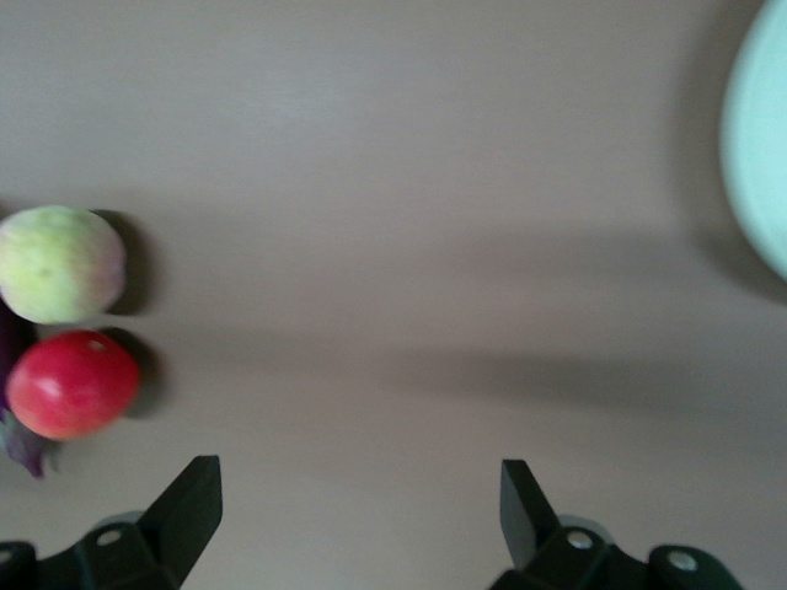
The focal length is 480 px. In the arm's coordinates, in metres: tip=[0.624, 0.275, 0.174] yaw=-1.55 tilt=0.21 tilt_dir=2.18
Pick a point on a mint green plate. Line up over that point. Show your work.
Mint green plate: at (755, 101)
Spot straight below the gripper: (423, 323)
Gap right in the image ≈ 0.182 m
Gap up in the image ≈ 0.136 m
Image right, in the arm's axes = (cos(yaw), sin(yaw)) = (cos(-1.55), sin(-1.55)) = (0.021, -1.000)
Image up, in the arm's axes = (-sin(yaw), cos(yaw)) = (1.000, 0.021)
Move = gap right × image right + gap up × image up = 0.182 × (0.021, -1.000) + 0.136 × (1.000, 0.021) = (0.140, -0.179) m
Target = tip + move = (0.624, 0.275) + (0.140, -0.179) = (0.764, 0.096) m
Distance to move = √(0.140² + (-0.179)²) = 0.227 m
Already lined up (within 0.02 m)? 0.227 ≥ 0.02, so no
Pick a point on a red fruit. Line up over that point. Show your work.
Red fruit: at (75, 381)
Spot straight below the gripper: (423, 323)
Gap right in the image ≈ -0.235 m
Gap up in the image ≈ -0.034 m
Image right, in the arm's axes = (cos(yaw), sin(yaw)) = (cos(-1.55), sin(-1.55)) = (0.021, -1.000)
Image up, in the arm's axes = (-sin(yaw), cos(yaw)) = (1.000, 0.021)
Move = gap right × image right + gap up × image up = -0.235 × (0.021, -1.000) + (-0.034) × (1.000, 0.021) = (-0.039, 0.234) m
Target = tip + move = (0.624, 0.275) + (-0.039, 0.234) = (0.585, 0.509) m
Distance to move = √((-0.039)² + 0.234²) = 0.237 m
Already lined up (within 0.02 m)? 0.237 ≥ 0.02, so no
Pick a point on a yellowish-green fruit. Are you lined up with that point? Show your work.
Yellowish-green fruit: at (62, 255)
Spot straight below the gripper: (423, 323)
Gap right in the image ≈ -0.223 m
Gap up in the image ≈ 0.055 m
Image right, in the arm's axes = (cos(yaw), sin(yaw)) = (cos(-1.55), sin(-1.55)) = (0.021, -1.000)
Image up, in the arm's axes = (-sin(yaw), cos(yaw)) = (1.000, 0.021)
Move = gap right × image right + gap up × image up = -0.223 × (0.021, -1.000) + 0.055 × (1.000, 0.021) = (0.050, 0.224) m
Target = tip + move = (0.624, 0.275) + (0.050, 0.224) = (0.674, 0.499) m
Distance to move = √(0.050² + 0.224²) = 0.230 m
Lined up (within 0.02 m)? 0.230 ≥ 0.02, so no
